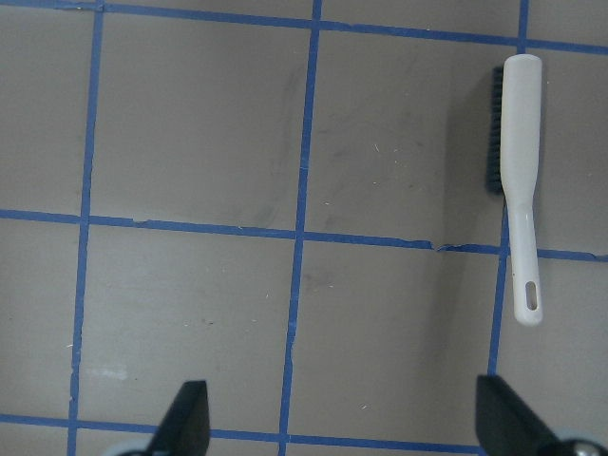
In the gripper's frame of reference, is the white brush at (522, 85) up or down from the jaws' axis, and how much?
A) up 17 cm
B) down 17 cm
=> A)
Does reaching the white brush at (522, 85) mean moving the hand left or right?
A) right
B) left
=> A)
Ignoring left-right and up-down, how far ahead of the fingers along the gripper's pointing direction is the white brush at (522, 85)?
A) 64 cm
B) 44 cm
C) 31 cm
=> C)
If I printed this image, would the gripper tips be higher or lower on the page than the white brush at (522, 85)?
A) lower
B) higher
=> A)
